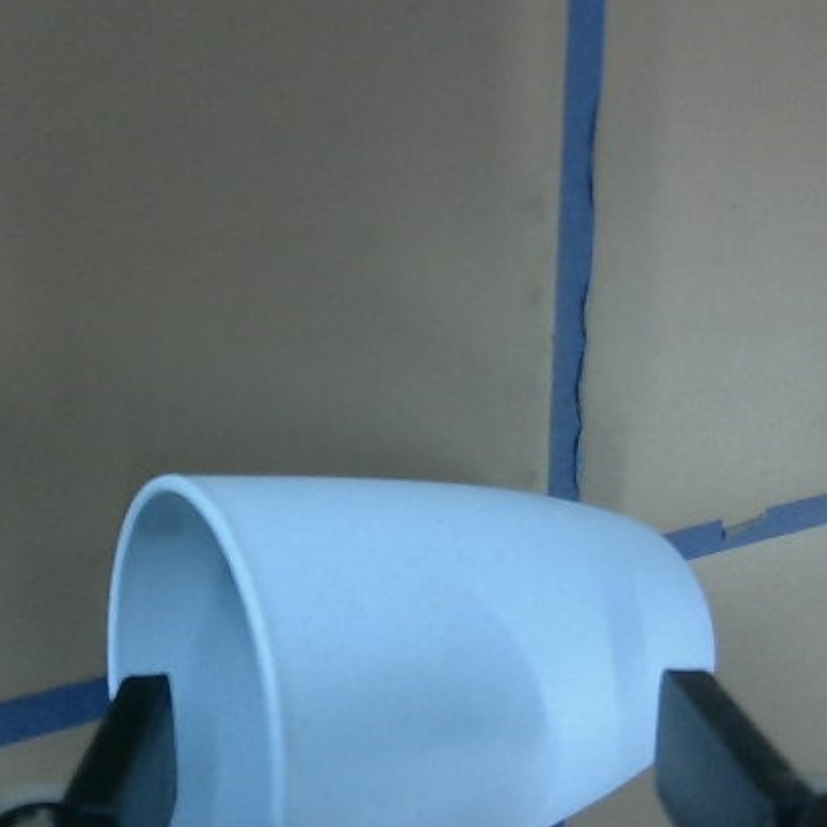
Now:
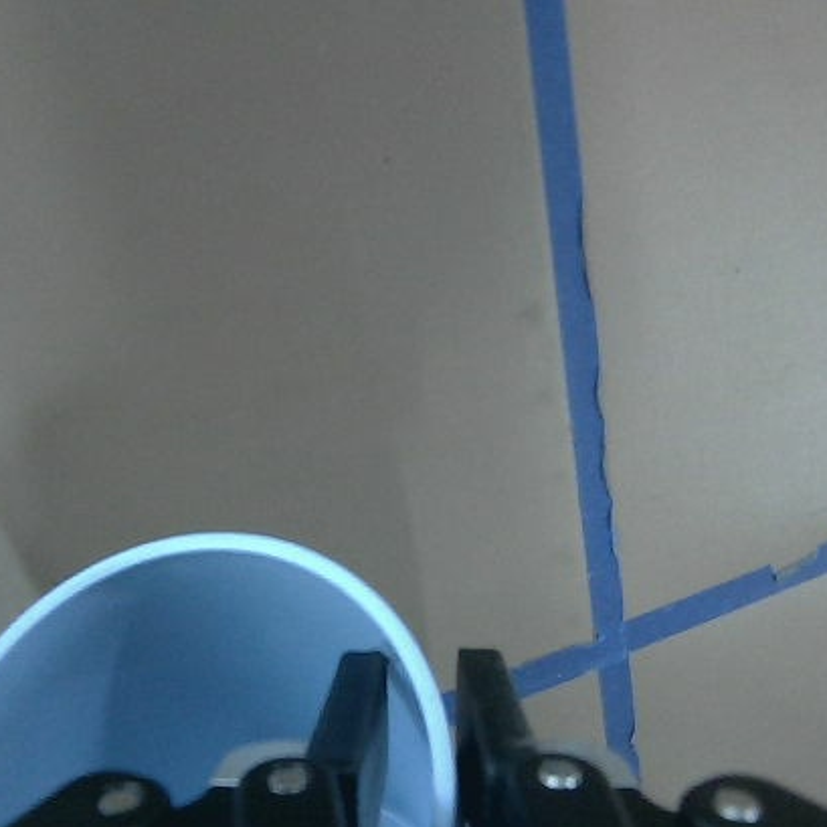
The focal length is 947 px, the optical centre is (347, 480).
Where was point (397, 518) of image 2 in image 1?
[368, 403]
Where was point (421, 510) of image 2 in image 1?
[394, 398]
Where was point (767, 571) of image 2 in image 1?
[717, 526]
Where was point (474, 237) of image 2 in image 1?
[488, 113]
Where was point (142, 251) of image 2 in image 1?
[143, 49]
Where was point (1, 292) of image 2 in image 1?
out of view
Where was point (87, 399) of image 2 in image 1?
[59, 204]
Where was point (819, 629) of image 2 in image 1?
[756, 595]
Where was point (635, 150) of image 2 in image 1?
[657, 58]
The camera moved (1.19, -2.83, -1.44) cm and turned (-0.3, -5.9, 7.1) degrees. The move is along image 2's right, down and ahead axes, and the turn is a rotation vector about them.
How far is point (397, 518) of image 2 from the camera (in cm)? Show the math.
Match in image 1: (368, 403)
Lens distortion: small
With the camera's turn undone = (368, 403) rotated by (0.3, 5.9, -7.1) degrees = (456, 389)
Disparity in y = 389 - 518 = -129 px
Pixels from centre = 389 - 480 = -91 px
Depth = (focal length * move down - pixels from centre * move ahead) / disparity = (947 * (-2.83) - (-91) * (-1.44)) / (-129) = (-2680.01 - 131.04) / (-129) = -2811.05 / (-129) = 21.8 cm
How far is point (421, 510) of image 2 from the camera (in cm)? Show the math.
Match in image 1: (394, 398)
Lens distortion: small
With the camera's turn undone = (394, 398) rotated by (0.3, 5.9, -7.1) degrees = (481, 381)
Disparity in y = 381 - 510 = -129 px
Pixels from centre = 381 - 480 = -99 px
Depth = (focal length * move down - pixels from centre * move ahead) / disparity = (947 * (-2.83) - (-99) * (-1.44)) / (-129) = (-2680.01 - 142.56) / (-129) = -2822.57 / (-129) = 21.9 cm
